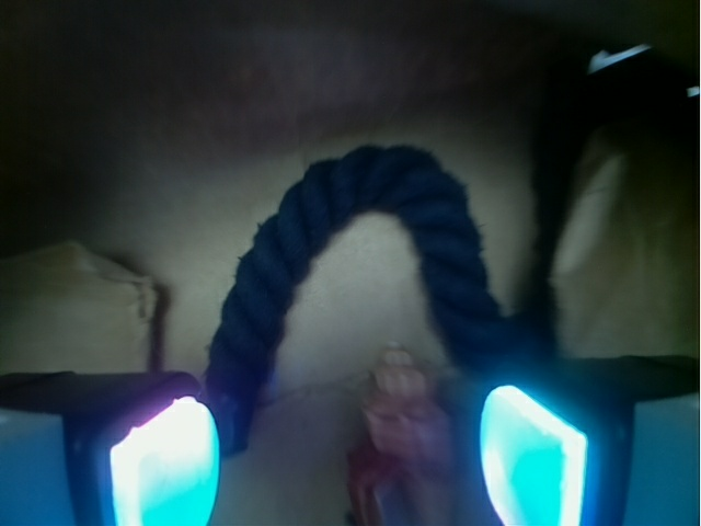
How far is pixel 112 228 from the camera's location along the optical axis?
0.348 ft

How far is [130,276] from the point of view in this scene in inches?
4.15

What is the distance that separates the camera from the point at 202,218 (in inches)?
4.22

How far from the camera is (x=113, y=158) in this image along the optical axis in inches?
4.18

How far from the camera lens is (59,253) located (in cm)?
10.5

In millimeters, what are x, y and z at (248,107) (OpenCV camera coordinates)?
(-26, -49, 108)

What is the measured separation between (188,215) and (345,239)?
0.05 meters

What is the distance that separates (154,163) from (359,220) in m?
0.06

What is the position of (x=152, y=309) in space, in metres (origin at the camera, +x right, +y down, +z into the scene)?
(-0.053, 0.012, 0.105)

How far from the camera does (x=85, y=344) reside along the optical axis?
104mm

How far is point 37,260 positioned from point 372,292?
103 mm

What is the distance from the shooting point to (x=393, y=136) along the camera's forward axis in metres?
0.11

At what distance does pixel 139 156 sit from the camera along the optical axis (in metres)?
0.11

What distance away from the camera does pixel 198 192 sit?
108 millimetres

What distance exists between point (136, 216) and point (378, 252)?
0.242 feet

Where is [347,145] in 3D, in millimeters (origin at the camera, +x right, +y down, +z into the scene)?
(5, -38, 111)

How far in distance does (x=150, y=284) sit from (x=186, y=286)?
0.036 feet
